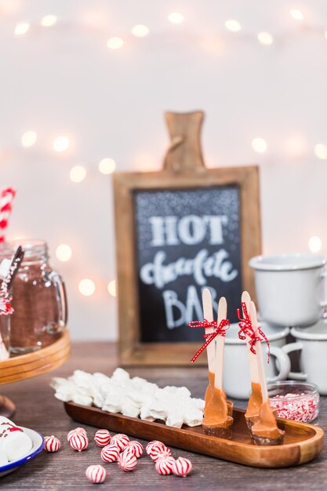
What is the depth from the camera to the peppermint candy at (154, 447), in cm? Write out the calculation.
Opposite edges: (145, 450), (165, 445)
Real size across the view ≈ 2.3 cm
Apparent size = √((165 - 145)² + (450 - 445)²) = 21 px
Focal length ≈ 1180 px
Depth = focal length · real size / apparent size = 1180 · 2.3 / 21 = 129.2 cm
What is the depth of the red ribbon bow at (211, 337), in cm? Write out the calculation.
Opposite edges: (193, 321), (193, 363)
Real size across the view ≈ 4.8 cm
Apparent size = 363 - 321 = 42 px
Depth = focal length · real size / apparent size = 1180 · 4.8 / 42 = 134.9 cm
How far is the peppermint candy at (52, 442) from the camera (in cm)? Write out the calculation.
Opposite edges: (52, 435), (52, 452)
Real size across the view ≈ 2.0 cm
Apparent size = 452 - 435 = 17 px
Depth = focal length · real size / apparent size = 1180 · 2.0 / 17 = 138.8 cm
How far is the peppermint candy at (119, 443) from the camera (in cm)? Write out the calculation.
Opposite edges: (113, 435), (127, 446)
Real size across the view ≈ 2.0 cm
Apparent size = √((127 - 113)² + (446 - 435)²) = 18 px
Depth = focal length · real size / apparent size = 1180 · 2.0 / 18 = 131.1 cm
